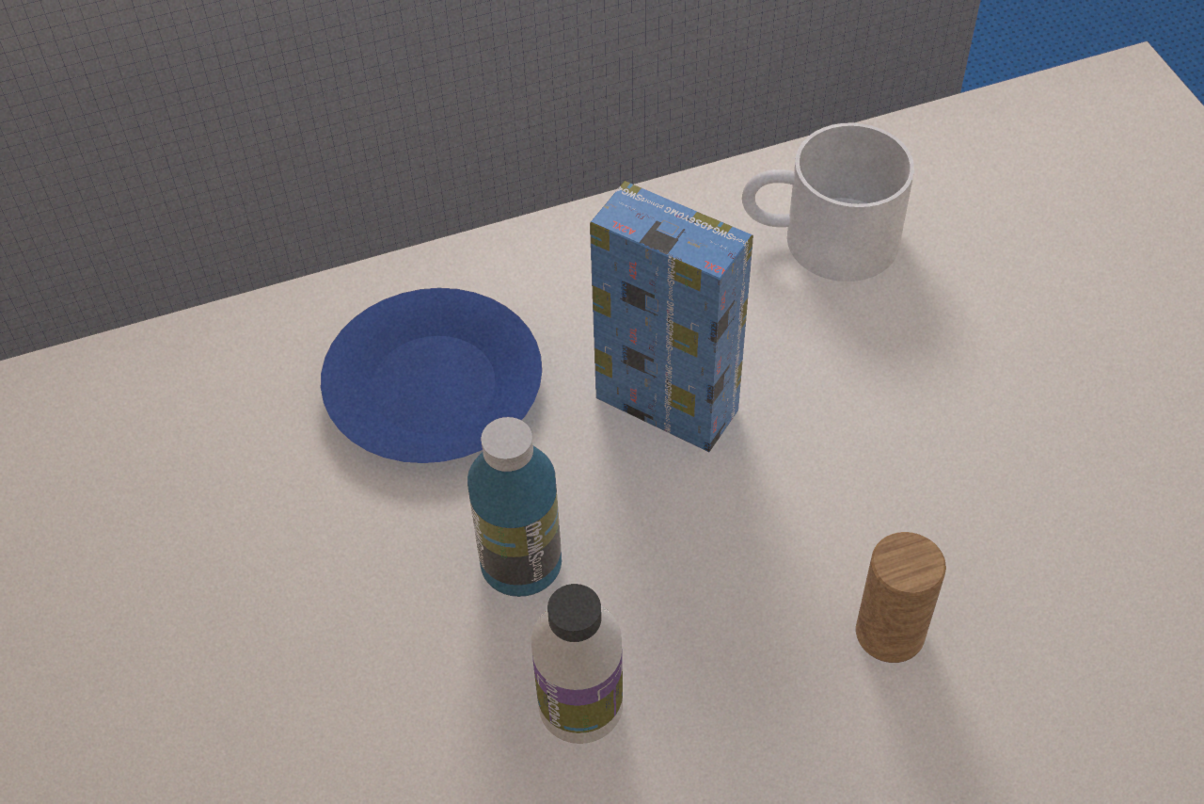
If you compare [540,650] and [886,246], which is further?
[886,246]

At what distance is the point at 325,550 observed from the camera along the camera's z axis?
1.043 metres

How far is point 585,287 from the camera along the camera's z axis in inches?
46.31

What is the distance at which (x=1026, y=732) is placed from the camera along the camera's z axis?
3.135 feet

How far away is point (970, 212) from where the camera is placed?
1215mm

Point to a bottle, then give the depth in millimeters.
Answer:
(514, 510), 940 millimeters

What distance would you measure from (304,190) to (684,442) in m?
0.559

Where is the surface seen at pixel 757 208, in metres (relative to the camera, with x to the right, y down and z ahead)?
(0.117, -0.145, 1.176)

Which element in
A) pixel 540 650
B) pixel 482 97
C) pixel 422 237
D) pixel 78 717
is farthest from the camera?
pixel 422 237

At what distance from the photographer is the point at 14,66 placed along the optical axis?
49.74 inches

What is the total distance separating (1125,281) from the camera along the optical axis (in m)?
1.170

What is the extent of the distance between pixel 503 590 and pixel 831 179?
1.385ft

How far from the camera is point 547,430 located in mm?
1098

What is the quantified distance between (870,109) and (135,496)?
0.930 meters

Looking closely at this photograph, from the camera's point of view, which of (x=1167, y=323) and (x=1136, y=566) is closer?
(x=1136, y=566)

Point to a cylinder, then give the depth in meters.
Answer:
(899,596), 0.919 meters

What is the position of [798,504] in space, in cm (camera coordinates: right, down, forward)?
(13.2, 6.9, 105.7)

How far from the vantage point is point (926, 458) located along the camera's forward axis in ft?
3.535

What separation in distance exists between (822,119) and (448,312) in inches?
25.80
